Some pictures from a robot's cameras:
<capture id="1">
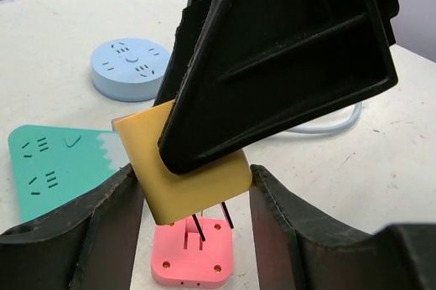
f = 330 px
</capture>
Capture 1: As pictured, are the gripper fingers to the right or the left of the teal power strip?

Right

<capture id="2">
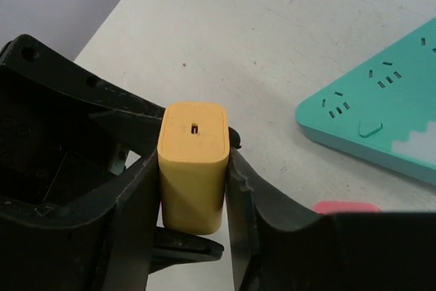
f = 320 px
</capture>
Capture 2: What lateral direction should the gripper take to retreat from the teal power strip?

Left

